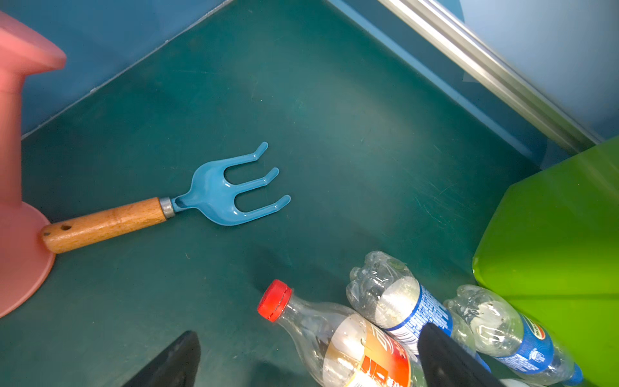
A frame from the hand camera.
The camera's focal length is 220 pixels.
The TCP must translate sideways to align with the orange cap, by 20 millimetres to the left.
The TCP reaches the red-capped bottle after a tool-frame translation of 36 millimetres to the right, 77 millimetres down and 40 millimetres forward.
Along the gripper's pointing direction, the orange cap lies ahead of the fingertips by 67 millimetres.
